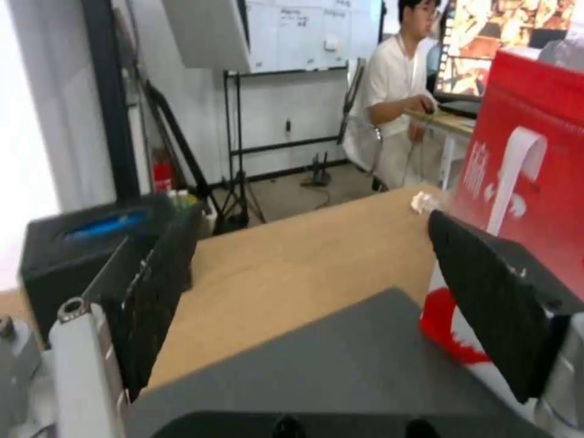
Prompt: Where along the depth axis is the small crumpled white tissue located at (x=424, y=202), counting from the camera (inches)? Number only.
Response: 28.6

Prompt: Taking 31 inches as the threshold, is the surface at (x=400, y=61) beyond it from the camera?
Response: Yep.

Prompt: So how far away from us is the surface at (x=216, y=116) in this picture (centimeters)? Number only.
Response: 260.7

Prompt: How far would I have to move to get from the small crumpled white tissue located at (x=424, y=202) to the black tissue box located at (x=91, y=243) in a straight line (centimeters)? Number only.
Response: 68.6

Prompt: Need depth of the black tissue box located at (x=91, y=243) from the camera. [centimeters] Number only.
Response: 40.0

